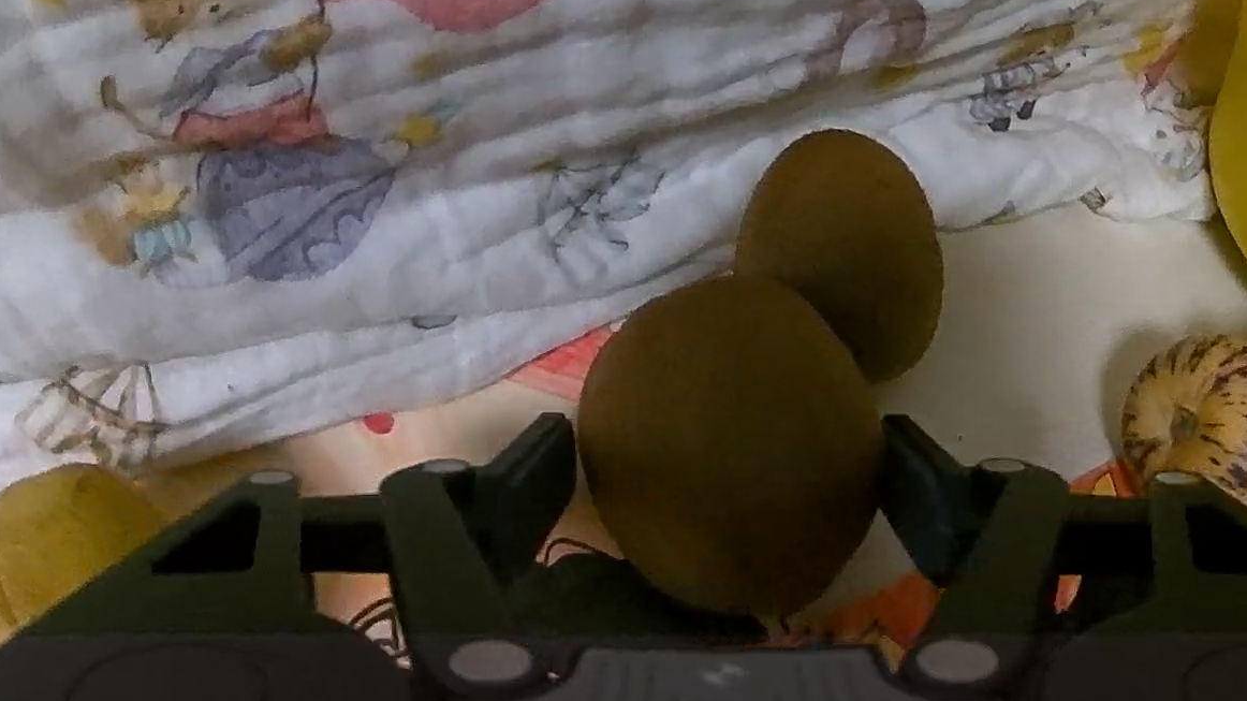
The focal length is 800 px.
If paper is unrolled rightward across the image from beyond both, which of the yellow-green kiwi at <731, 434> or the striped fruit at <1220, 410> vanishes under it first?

the yellow-green kiwi

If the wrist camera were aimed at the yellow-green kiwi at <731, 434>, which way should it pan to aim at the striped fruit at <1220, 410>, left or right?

right

